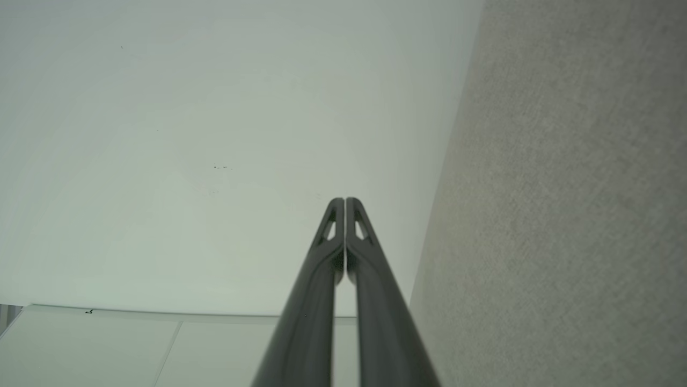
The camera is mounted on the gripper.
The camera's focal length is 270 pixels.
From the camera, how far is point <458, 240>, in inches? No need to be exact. 12 inches from the camera.
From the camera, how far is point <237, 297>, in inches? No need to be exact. 34 inches from the camera.
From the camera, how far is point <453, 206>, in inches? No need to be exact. 13 inches from the camera.
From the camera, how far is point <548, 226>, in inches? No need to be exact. 7 inches from the camera.
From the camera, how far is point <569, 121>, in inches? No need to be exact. 6 inches from the camera.
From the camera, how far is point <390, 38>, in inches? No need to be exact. 19 inches from the camera.
